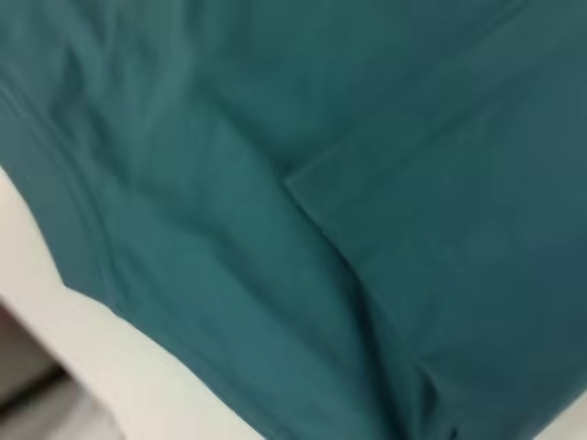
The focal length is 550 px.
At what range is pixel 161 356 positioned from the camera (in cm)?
24.5
